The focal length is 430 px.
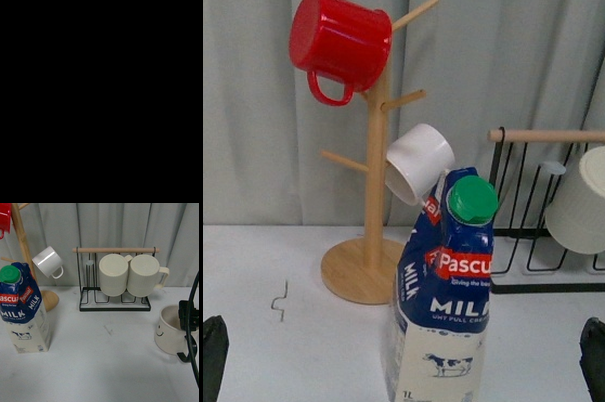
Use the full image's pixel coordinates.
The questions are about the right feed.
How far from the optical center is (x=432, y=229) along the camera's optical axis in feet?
1.068

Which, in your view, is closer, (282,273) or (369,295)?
(369,295)

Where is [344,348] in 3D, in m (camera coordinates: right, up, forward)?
(-0.060, -0.148, 0.422)

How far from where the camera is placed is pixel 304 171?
1.826 ft

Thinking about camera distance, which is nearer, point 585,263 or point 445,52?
point 445,52

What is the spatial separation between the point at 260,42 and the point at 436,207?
0.296 m

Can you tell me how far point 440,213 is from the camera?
29.8 centimetres

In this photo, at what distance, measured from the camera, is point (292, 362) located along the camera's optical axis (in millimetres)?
399

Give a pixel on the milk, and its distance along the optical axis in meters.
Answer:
(442, 300), 0.295 meters

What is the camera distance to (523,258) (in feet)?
1.924

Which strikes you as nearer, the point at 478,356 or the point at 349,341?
the point at 478,356

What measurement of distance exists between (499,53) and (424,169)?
0.166m

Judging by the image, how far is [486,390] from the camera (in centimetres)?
39.0

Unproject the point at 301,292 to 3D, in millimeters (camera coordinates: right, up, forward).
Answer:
(-121, -108, 493)

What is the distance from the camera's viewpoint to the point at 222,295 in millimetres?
477

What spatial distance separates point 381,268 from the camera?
524 millimetres

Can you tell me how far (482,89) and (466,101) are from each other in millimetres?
21

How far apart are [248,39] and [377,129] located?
0.181 meters
